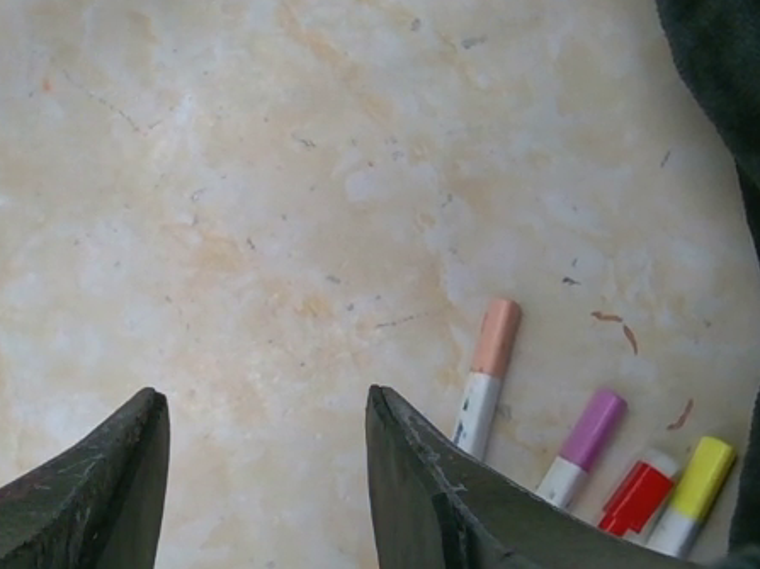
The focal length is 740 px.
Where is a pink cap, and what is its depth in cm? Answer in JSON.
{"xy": [604, 410], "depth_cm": 27.1}
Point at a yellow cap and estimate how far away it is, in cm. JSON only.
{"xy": [709, 462], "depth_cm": 26.2}
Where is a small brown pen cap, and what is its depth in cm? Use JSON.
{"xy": [505, 313], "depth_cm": 28.3}
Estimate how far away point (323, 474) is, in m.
0.296
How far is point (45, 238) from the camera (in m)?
0.330
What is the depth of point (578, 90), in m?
0.297
